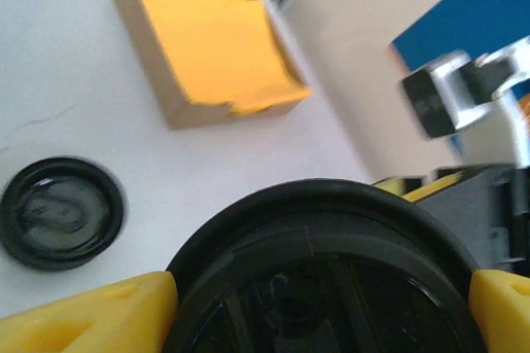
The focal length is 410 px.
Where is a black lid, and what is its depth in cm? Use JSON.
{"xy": [61, 208], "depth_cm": 33.4}
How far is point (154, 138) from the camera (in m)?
0.462
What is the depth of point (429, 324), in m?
0.085
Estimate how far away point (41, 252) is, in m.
0.304
